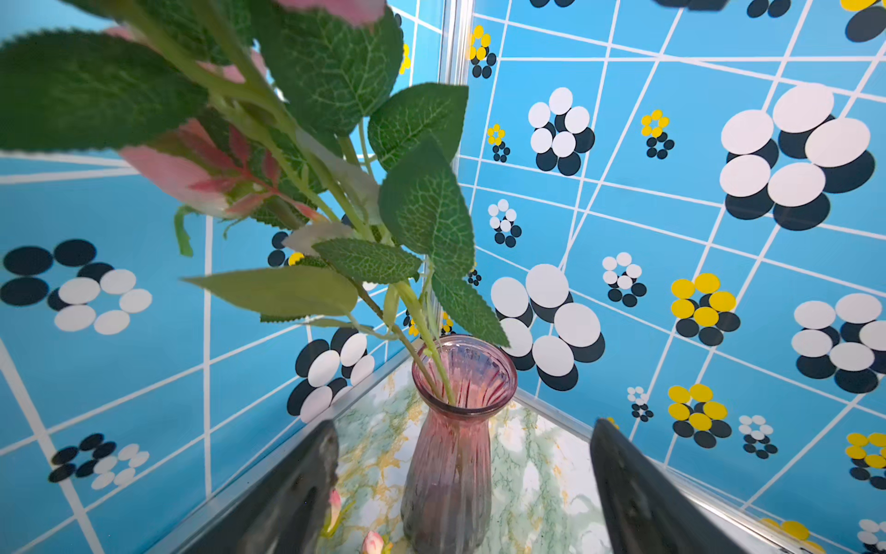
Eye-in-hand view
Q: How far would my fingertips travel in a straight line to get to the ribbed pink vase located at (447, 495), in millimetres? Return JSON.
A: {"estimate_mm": 280}
